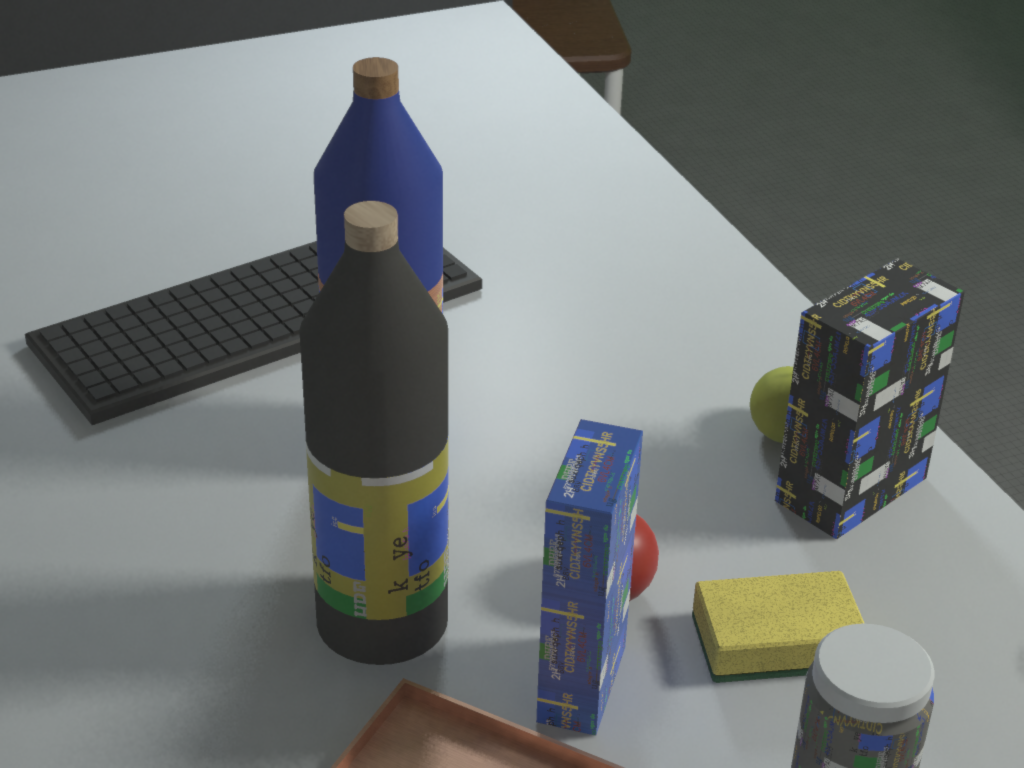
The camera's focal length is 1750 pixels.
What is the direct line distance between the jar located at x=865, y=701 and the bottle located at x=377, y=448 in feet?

1.0 ft.

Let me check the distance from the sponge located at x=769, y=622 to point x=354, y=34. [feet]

3.3 ft.

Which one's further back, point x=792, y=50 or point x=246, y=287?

Point x=792, y=50.

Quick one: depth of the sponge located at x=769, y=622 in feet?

3.7 ft.

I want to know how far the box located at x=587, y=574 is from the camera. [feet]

3.3 ft.

